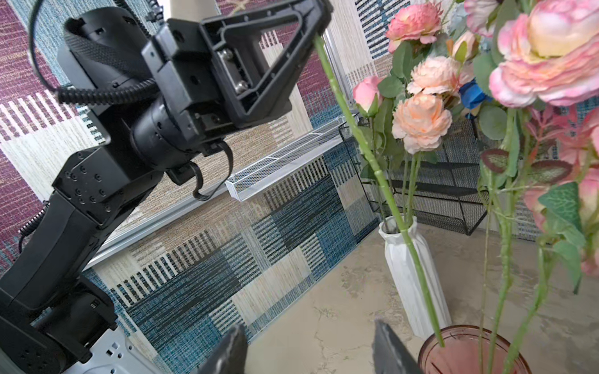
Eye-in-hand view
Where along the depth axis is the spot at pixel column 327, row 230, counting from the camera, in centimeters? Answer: 92.5 cm
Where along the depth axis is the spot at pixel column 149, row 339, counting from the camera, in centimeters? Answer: 68.3 cm
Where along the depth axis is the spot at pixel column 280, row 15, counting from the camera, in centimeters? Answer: 16.3 cm
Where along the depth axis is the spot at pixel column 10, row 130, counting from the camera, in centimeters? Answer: 54.1 cm
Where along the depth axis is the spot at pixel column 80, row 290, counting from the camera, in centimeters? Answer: 33.2 cm
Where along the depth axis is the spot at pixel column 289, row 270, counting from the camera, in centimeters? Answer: 86.3 cm
